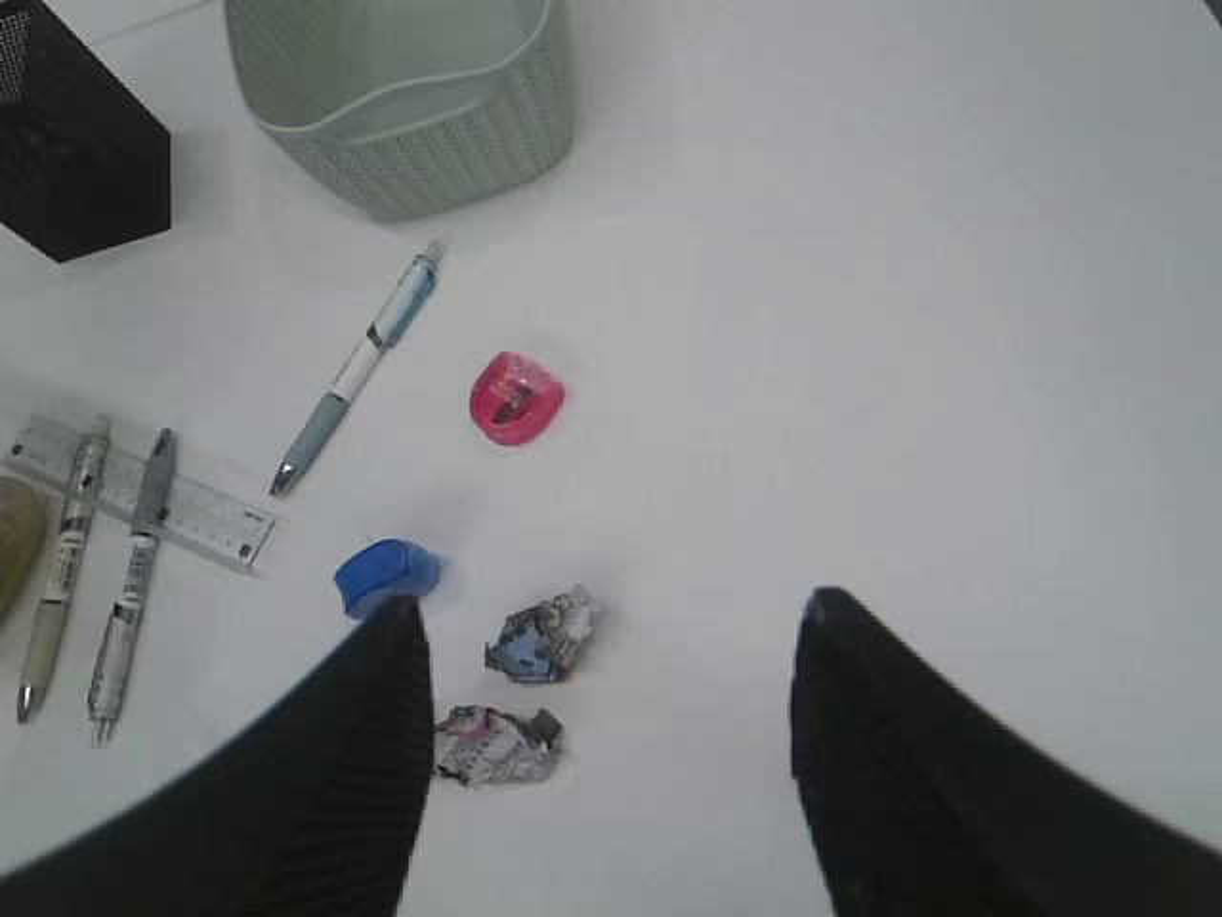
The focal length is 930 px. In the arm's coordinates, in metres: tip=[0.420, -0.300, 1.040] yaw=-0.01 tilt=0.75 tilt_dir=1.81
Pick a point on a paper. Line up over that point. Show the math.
Paper: at (541, 640)
Spot straight below the gripper: (743, 677)
Error right in the image ≈ -0.082 m
Error up in the image ≈ 0.015 m
Image right, in the arm's axes = (cos(yaw), sin(yaw)) = (cos(-0.01), sin(-0.01)) = (1.000, -0.010)
Image up, in the arm's axes = (-sin(yaw), cos(yaw)) = (0.010, 1.000)
Move = error right × image right + error up × image up = -0.082 × (1.000, -0.010) + 0.015 × (0.010, 1.000) = (-0.082, 0.016) m
Goal = tip + move = (0.420, -0.300) + (-0.082, 0.016) = (0.338, -0.284) m
Distance to move = √((-0.082)² + 0.016²) = 0.084 m
Lined up before the move (within 0.02 m)? 0.084 ≥ 0.02, so no
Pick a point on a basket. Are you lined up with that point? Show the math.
Basket: at (422, 106)
Spot straight below the gripper: (743, 677)
Error right in the image ≈ -0.123 m
Error up in the image ≈ 0.242 m
Image right, in the arm's axes = (cos(yaw), sin(yaw)) = (cos(-0.01), sin(-0.01)) = (1.000, -0.010)
Image up, in the arm's axes = (-sin(yaw), cos(yaw)) = (0.010, 1.000)
Move = error right × image right + error up × image up = -0.123 × (1.000, -0.010) + 0.242 × (0.010, 1.000) = (-0.121, 0.243) m
Goal = tip + move = (0.420, -0.300) + (-0.121, 0.243) = (0.299, -0.057) m
Distance to move = √((-0.121)² + 0.243²) = 0.271 m
Lined up (within 0.02 m)? 0.271 ≥ 0.02, so no
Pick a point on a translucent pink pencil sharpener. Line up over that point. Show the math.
Translucent pink pencil sharpener: at (516, 396)
Spot straight below the gripper: (743, 677)
Error right in the image ≈ -0.097 m
Error up in the image ≈ 0.126 m
Image right, in the arm's axes = (cos(yaw), sin(yaw)) = (cos(-0.01), sin(-0.01)) = (1.000, -0.010)
Image up, in the arm's axes = (-sin(yaw), cos(yaw)) = (0.010, 1.000)
Move = error right × image right + error up × image up = -0.097 × (1.000, -0.010) + 0.126 × (0.010, 1.000) = (-0.096, 0.127) m
Goal = tip + move = (0.420, -0.300) + (-0.096, 0.127) = (0.324, -0.173) m
Distance to move = √((-0.096)² + 0.127²) = 0.159 m
Lined up before the move (within 0.02 m)? 0.159 ≥ 0.02, so no
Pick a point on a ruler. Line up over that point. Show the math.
Ruler: at (210, 524)
Spot straight below the gripper: (743, 677)
Error right in the image ≈ -0.252 m
Error up in the image ≈ 0.075 m
Image right, in the arm's axes = (cos(yaw), sin(yaw)) = (cos(-0.01), sin(-0.01)) = (1.000, -0.010)
Image up, in the arm's axes = (-sin(yaw), cos(yaw)) = (0.010, 1.000)
Move = error right × image right + error up × image up = -0.252 × (1.000, -0.010) + 0.075 × (0.010, 1.000) = (-0.251, 0.078) m
Goal = tip + move = (0.420, -0.300) + (-0.251, 0.078) = (0.169, -0.222) m
Distance to move = √((-0.251)² + 0.078²) = 0.263 m
Lined up before the move (within 0.02 m)? 0.263 ≥ 0.02, so no
